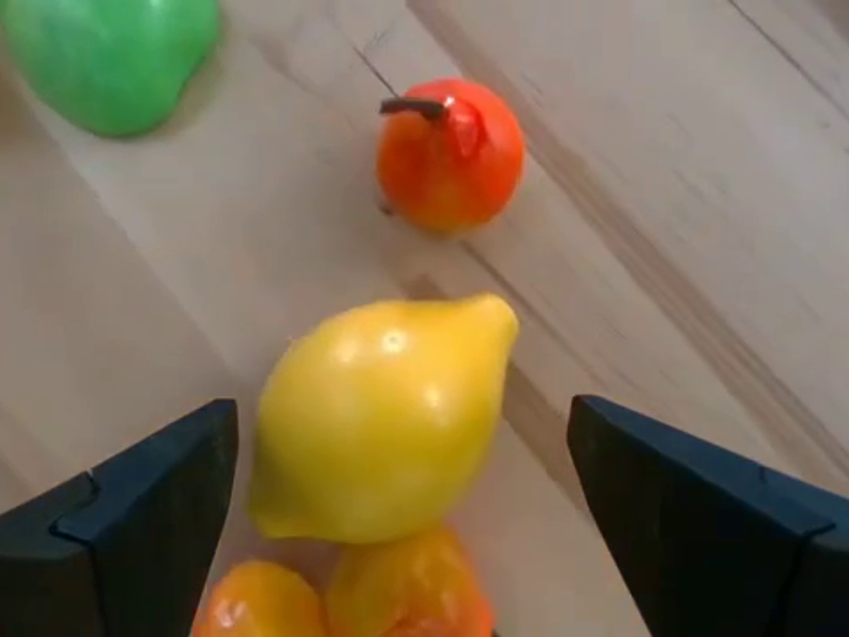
Could you tell me the width of the fruit at pixel x=381, y=395?
~44 mm.
How far away does the fruit at pixel x=381, y=395 sit from the point where this was shot?
~97 mm.
